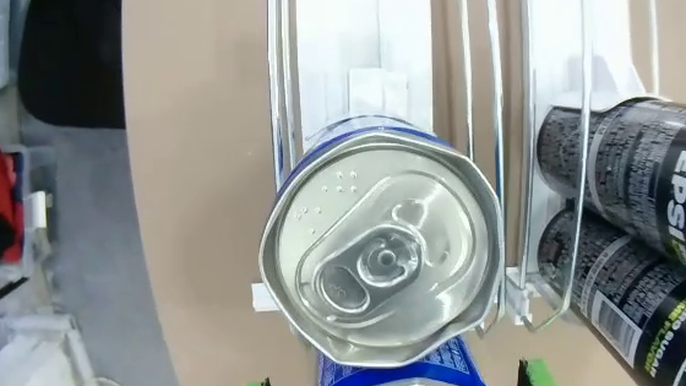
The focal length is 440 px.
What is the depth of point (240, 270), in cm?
23.9
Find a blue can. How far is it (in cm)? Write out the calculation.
Position in the image: (382, 248)
Edge pixels: (323, 352), (448, 145)
Apparent size = √((448 − 323)² + (352 − 145)²) = 242 px
Physical size ≈ 4.9 cm
Distance from the camera = focal length × physical size / apparent size = 440 × 4.9 / 242 = 8.9 cm
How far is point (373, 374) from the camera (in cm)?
10.4
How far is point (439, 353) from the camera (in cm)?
11.2
